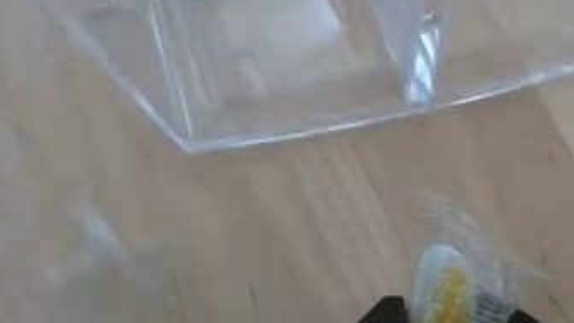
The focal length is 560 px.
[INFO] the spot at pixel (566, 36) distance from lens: 13 cm.
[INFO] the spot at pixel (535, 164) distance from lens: 12 cm.
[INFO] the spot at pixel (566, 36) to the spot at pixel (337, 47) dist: 6 cm.
